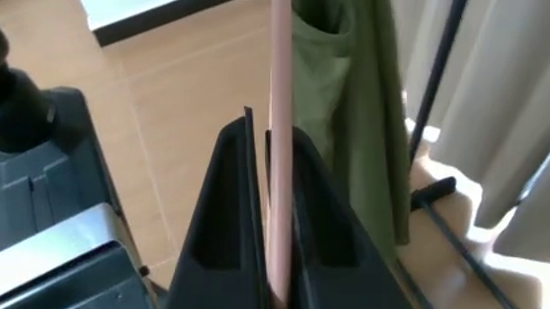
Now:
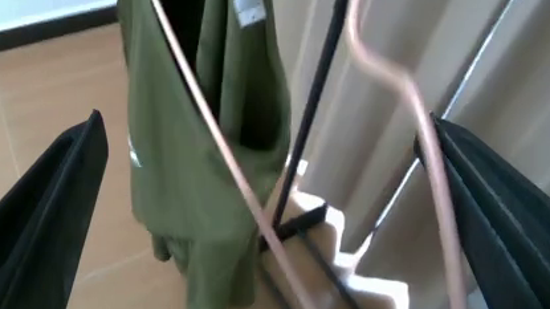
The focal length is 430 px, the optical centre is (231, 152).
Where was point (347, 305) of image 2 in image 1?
[482, 284]
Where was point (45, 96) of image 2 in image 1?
[166, 77]
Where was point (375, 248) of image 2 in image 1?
[519, 224]
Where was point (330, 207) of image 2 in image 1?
[463, 178]
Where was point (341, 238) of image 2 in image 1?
[476, 210]
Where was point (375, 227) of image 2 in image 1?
[519, 200]
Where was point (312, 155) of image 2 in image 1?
[442, 124]
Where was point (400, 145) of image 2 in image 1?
out of view
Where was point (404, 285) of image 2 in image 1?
out of view
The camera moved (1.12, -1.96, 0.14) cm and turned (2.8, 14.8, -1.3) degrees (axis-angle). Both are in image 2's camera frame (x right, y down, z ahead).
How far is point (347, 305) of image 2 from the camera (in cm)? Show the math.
Same point in image 1: (482, 284)
Lens distortion: small
Corrected for the turn = (482, 284) rotated by (-2.8, -14.8, 1.3) degrees = (350, 296)
Disparity in y = 296 − 305 = -9 px, too small to triangulate
Depth ≈ 112.5 cm
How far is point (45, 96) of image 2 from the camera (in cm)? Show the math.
Same point in image 1: (166, 77)
Lens distortion: small
Corrected for the turn = (166, 77) rotated by (-2.8, -14.8, 1.3) degrees = (48, 91)
Disparity in y = 91 − 96 = -5 px, too small to triangulate
Depth ≈ 159.7 cm
